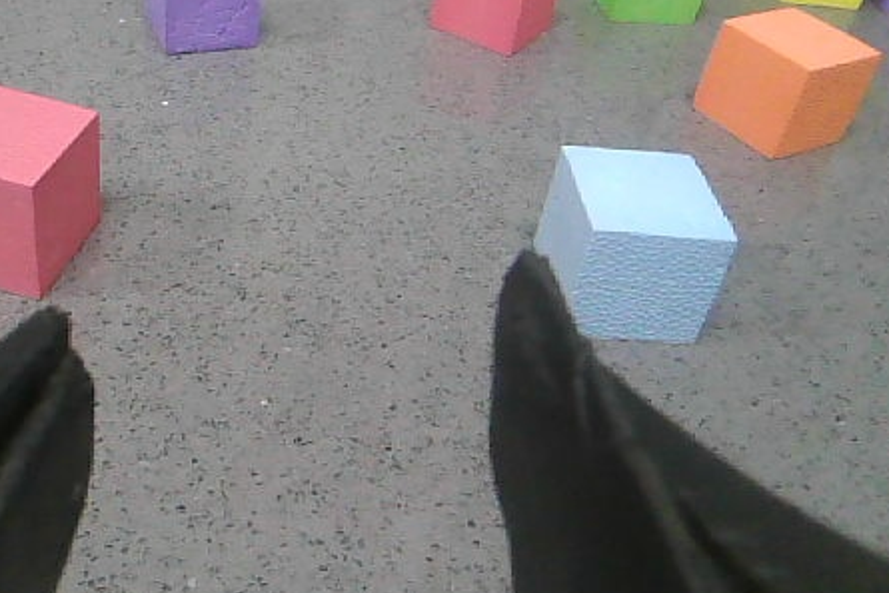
Which half of a non-mirrored copy of this photo contains the blue block at [638, 238], right or left?
Right

For a grab at the centre of this view, which way would the grab be too far relative to the blue block at [638, 238], left or right?
Left

